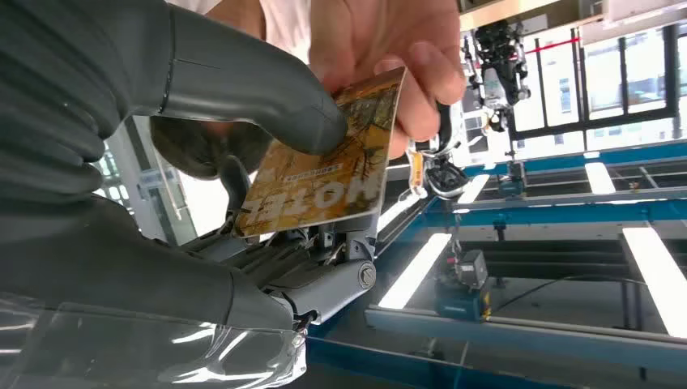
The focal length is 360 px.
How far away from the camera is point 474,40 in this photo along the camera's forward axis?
8.093 ft

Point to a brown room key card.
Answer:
[324,179]

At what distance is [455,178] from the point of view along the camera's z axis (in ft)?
5.691
